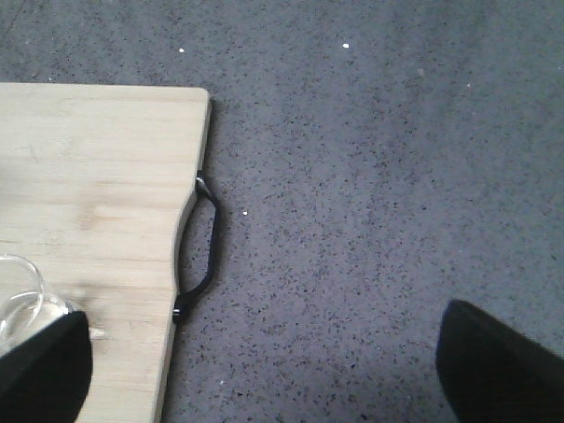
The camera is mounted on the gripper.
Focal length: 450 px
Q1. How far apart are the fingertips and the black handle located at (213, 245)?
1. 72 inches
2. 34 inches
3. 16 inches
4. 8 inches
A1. 4.

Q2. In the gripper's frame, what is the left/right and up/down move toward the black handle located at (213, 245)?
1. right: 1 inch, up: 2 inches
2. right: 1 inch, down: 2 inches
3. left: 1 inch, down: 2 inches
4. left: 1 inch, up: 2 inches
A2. 3.

